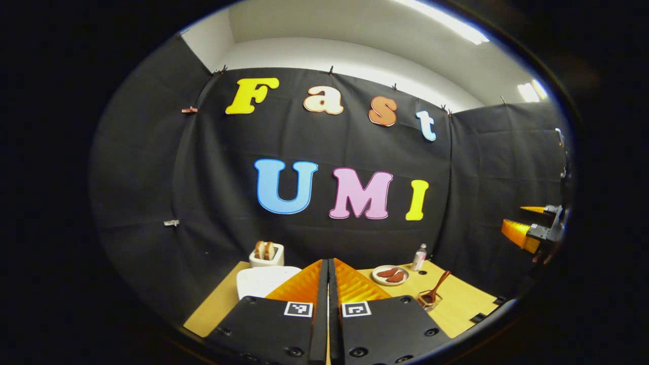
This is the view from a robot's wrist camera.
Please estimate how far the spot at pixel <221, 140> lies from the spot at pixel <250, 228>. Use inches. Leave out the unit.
23.0
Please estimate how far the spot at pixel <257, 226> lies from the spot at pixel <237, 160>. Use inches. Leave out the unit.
16.4
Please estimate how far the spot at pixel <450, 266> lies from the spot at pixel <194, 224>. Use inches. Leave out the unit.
74.6
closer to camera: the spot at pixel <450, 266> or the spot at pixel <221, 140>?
spot at pixel <221, 140>
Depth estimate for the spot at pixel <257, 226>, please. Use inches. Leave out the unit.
31.0
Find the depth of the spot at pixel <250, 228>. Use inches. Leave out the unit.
30.8
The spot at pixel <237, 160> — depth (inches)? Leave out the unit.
30.6
